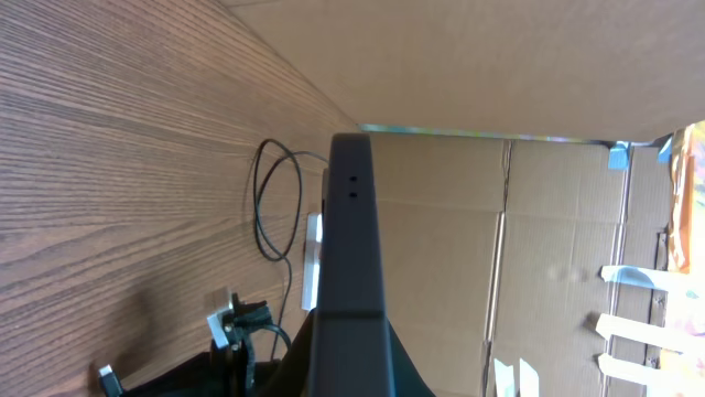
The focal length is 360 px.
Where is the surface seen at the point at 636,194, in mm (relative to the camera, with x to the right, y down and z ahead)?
(775, -12, 972)

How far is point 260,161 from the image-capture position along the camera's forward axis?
1.783ft

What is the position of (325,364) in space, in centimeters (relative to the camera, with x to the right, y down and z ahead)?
(-0.5, 3.0, 6.4)

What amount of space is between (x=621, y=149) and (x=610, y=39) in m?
0.681

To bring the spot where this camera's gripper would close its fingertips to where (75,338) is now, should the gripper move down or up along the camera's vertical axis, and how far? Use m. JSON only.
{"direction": "down", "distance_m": 0.077}

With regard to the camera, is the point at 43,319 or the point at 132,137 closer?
the point at 43,319

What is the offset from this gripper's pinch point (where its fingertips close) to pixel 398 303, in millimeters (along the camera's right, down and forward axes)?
(141, 294, 1029)

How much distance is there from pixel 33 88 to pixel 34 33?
0.120 ft

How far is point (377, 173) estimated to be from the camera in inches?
45.34

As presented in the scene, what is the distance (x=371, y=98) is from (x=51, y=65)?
611 millimetres

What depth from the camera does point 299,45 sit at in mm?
529

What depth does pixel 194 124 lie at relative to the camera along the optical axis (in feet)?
1.294

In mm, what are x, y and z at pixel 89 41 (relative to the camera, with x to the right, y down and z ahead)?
(-204, -122, 274)

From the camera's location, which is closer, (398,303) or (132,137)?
(132,137)

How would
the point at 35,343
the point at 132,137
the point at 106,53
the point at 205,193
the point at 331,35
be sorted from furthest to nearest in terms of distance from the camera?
the point at 331,35 → the point at 205,193 → the point at 132,137 → the point at 106,53 → the point at 35,343

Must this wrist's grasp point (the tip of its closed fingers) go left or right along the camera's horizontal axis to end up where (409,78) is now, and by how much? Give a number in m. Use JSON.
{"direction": "right", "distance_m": 0.101}

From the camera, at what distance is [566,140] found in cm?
101.5

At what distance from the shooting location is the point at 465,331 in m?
1.077

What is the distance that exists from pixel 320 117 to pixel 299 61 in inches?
7.32

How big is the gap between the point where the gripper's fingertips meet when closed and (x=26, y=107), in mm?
277

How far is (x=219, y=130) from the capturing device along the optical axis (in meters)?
0.441

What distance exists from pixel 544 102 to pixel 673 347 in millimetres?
796

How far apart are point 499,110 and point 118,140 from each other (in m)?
0.734

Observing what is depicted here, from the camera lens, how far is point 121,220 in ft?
1.037

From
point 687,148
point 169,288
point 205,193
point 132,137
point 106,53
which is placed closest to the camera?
point 106,53

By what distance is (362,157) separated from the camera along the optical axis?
106mm

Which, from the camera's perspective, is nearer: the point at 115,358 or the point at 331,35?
the point at 115,358
